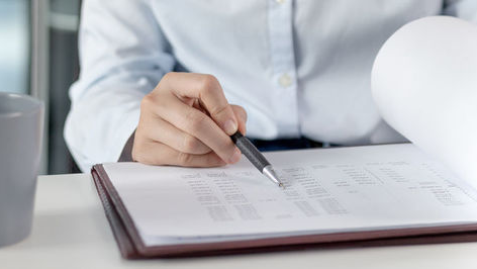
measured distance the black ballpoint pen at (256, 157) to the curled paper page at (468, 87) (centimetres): 16.9
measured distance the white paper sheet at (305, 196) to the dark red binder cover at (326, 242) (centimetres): 7.8
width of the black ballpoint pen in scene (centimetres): 1.0
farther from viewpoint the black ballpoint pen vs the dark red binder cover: black ballpoint pen
